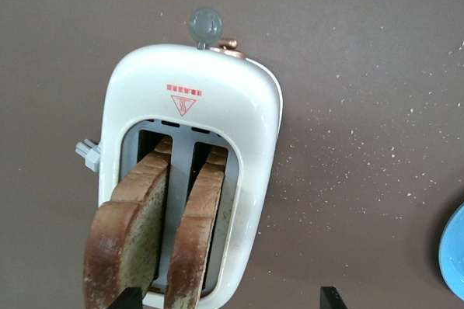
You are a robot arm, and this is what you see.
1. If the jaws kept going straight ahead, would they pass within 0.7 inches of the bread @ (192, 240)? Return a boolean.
false
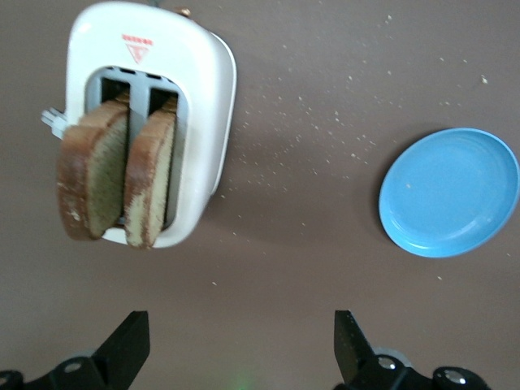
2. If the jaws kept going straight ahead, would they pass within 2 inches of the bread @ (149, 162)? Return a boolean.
false
